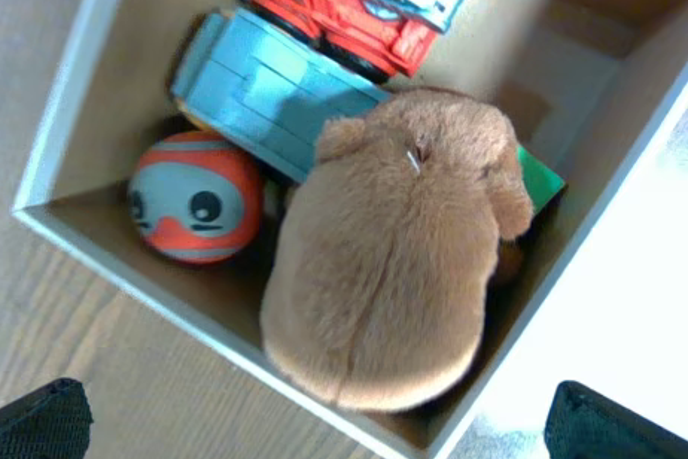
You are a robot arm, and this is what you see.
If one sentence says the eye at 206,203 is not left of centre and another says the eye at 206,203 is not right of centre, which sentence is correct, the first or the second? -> The second.
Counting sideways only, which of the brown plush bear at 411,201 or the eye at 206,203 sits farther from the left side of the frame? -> The brown plush bear.
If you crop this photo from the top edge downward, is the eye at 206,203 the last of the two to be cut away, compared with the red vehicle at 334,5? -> Yes.
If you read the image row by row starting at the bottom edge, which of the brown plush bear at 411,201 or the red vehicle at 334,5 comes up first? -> The brown plush bear.
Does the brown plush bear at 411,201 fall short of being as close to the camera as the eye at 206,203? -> No.
